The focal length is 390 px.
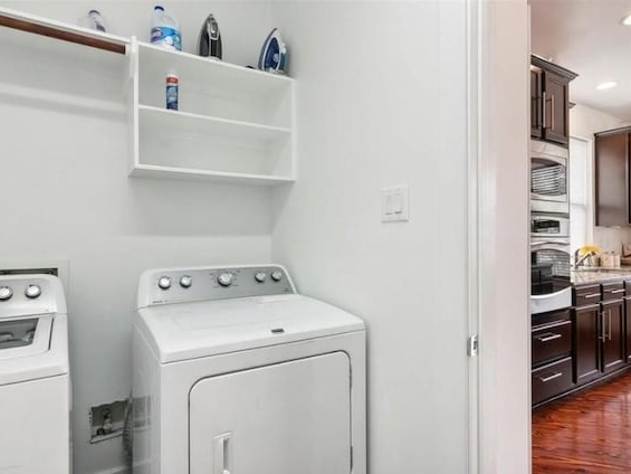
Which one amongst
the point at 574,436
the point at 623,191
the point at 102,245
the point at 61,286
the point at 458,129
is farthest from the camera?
the point at 623,191

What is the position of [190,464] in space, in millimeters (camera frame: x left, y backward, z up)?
(331, -1013, -600)

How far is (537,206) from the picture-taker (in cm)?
262

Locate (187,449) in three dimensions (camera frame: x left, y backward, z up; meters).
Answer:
(0.34, -1.01, -0.56)

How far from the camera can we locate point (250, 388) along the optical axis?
111cm

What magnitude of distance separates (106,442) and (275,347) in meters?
1.05

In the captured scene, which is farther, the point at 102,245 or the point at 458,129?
the point at 102,245

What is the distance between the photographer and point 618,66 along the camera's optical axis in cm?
328

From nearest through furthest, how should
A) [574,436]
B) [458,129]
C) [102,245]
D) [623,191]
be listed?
[458,129] → [102,245] → [574,436] → [623,191]

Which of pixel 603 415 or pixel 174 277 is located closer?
pixel 174 277

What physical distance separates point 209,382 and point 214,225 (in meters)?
1.03

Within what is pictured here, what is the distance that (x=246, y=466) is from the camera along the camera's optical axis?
110 centimetres

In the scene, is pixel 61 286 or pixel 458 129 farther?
pixel 61 286

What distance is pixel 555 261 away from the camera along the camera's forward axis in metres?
2.69

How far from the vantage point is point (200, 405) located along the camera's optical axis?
103 cm

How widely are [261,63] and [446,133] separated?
1.11 metres

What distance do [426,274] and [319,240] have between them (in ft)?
1.96

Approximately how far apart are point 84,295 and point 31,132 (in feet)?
2.25

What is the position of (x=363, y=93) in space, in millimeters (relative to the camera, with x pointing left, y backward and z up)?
(-176, -1447, 531)

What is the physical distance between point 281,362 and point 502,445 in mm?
656

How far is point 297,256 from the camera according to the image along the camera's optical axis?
1.86 metres

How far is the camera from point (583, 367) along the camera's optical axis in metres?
2.89

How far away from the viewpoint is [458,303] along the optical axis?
3.60 feet
